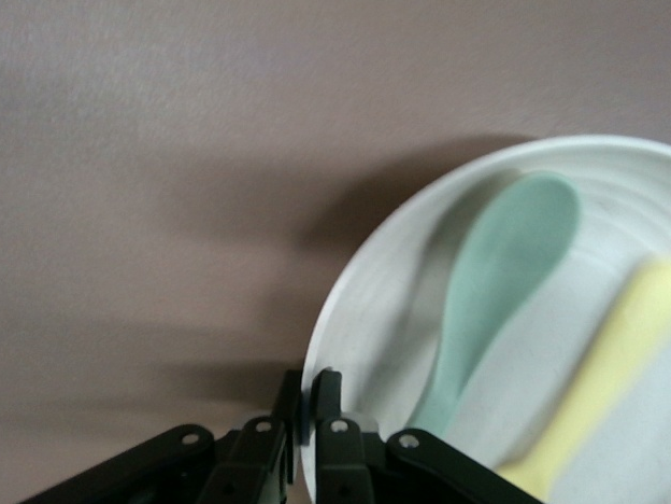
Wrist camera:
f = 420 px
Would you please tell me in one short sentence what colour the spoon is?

The spoon is pale green.

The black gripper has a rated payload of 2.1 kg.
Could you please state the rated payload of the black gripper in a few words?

2.1 kg

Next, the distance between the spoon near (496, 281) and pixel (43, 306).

about 16.7 centimeters

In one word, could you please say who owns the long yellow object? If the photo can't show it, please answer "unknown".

Unknown

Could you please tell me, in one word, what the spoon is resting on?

Plate

